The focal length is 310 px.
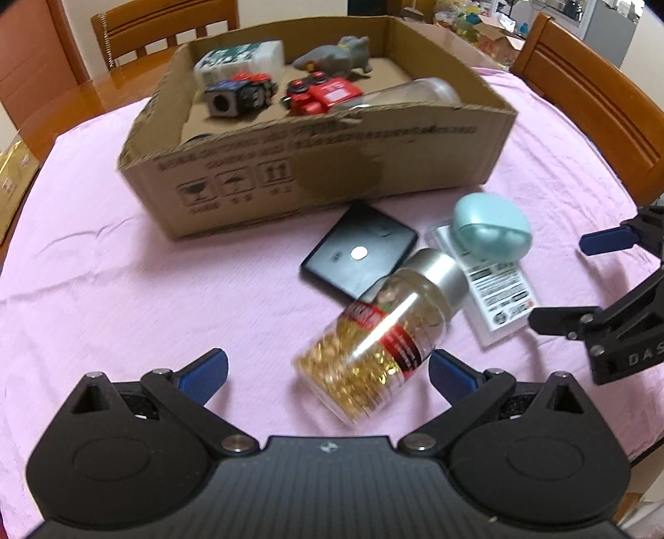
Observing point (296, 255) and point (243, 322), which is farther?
point (296, 255)

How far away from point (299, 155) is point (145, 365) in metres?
0.15

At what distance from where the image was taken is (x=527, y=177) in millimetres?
232

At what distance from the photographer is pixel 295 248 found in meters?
0.20

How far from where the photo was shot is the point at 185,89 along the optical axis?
24.4cm

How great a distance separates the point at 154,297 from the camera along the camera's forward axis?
0.587ft

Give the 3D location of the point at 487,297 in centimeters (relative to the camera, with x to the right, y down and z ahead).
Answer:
(9.7, 1.1, 17.0)

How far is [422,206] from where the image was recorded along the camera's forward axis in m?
0.21

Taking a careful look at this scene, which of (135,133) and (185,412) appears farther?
(135,133)

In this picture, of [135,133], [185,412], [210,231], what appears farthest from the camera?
[210,231]

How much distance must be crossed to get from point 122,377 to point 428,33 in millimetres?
678

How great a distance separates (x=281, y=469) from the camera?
0.05 meters

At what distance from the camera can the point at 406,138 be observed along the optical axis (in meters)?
0.16

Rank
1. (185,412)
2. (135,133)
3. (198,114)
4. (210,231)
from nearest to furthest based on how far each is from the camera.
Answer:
1. (185,412)
2. (135,133)
3. (210,231)
4. (198,114)

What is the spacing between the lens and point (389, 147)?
0.17 metres

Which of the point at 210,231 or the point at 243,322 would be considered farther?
the point at 210,231

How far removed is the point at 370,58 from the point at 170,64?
0.776 feet

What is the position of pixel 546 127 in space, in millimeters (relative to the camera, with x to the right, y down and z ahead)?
(271, -188, 278)

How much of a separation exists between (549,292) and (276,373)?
0.19m

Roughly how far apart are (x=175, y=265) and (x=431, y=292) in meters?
0.16

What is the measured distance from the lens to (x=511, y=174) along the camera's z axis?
0.762ft

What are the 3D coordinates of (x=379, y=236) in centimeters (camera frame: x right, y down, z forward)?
(3.2, -2.6, 19.1)

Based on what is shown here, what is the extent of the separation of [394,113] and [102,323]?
22.5cm
